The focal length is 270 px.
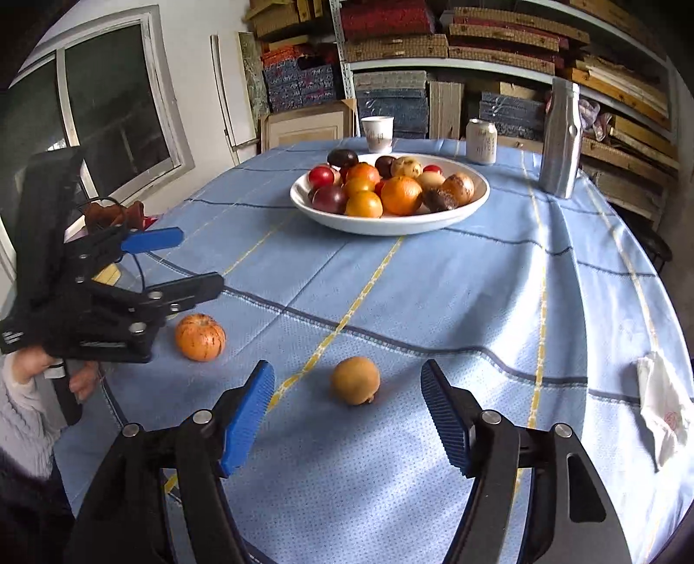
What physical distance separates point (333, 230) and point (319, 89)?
151.4 centimetres

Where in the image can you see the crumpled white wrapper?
[663, 412]

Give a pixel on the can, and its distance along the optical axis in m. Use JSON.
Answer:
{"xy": [481, 141], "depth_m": 0.409}

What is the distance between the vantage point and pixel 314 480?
0.376 feet

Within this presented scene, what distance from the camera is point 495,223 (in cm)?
28.1

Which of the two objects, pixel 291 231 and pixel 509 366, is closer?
pixel 509 366

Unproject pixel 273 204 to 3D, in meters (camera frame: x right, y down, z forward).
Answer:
(-0.119, -0.144, 0.391)

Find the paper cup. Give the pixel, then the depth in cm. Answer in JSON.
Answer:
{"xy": [377, 133], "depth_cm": 50.4}

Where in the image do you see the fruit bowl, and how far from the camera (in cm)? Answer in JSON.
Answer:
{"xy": [390, 223], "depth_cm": 23.2}

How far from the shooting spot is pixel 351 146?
23.71 inches

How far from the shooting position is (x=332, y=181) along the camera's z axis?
31.2cm

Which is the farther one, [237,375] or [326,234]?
[326,234]

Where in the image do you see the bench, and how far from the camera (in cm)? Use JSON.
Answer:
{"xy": [434, 304], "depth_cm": 20.3}

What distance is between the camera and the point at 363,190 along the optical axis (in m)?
0.270

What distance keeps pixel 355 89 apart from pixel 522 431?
63.02 inches

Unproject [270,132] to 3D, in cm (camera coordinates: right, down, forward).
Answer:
(-49.0, -102.4, 139.7)

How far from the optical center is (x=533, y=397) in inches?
5.14

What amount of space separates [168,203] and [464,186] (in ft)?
4.737

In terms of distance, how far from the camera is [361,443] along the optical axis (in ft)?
0.424

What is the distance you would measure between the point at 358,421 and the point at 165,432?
104 millimetres

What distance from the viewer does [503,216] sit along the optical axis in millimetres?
291

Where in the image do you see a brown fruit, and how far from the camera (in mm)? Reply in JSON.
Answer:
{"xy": [355, 380], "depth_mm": 141}

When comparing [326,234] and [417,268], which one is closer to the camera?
[417,268]
